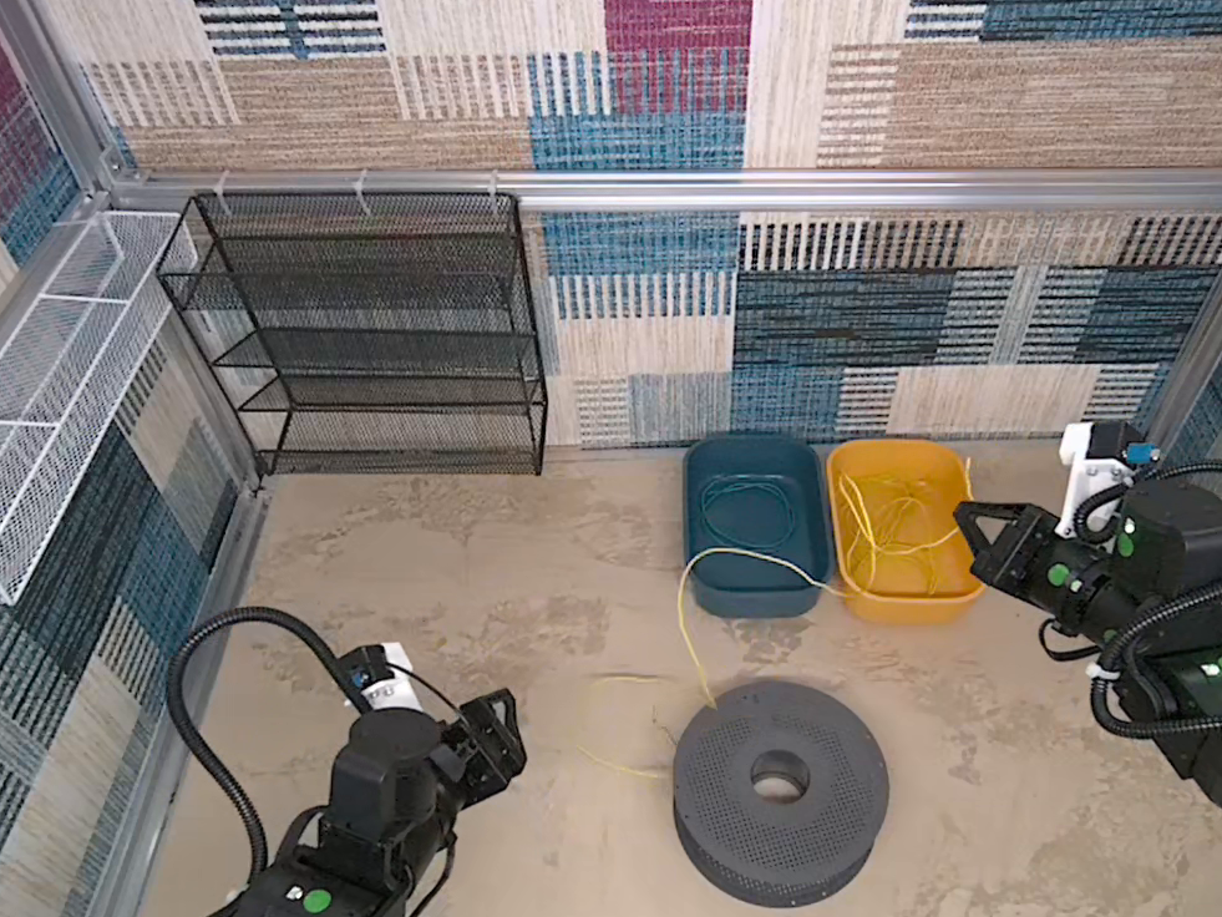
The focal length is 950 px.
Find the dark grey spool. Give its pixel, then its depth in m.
(781, 789), 0.926 m
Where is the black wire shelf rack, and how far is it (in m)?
(340, 332), 1.122 m
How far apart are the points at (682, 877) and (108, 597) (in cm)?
63.8
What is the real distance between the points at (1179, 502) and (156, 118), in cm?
96.2
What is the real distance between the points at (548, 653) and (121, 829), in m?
0.465
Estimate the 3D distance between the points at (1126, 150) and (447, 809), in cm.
92.1
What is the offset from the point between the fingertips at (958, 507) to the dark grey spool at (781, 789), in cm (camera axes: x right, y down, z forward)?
-13.0, 27.0, 14.0
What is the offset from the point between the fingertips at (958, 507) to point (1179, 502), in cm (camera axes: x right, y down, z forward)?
8.0, 0.4, -19.1
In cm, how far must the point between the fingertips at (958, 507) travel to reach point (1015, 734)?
31.9
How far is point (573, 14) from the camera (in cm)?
85.4
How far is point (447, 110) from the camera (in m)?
0.922
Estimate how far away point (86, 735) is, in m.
0.906
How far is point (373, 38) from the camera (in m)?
0.866
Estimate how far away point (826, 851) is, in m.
0.826
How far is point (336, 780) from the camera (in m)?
0.574
